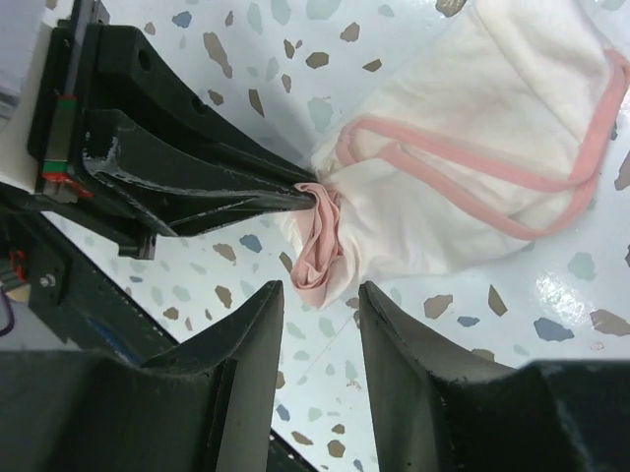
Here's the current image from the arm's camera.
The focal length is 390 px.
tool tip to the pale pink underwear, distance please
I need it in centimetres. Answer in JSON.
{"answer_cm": 7.6}

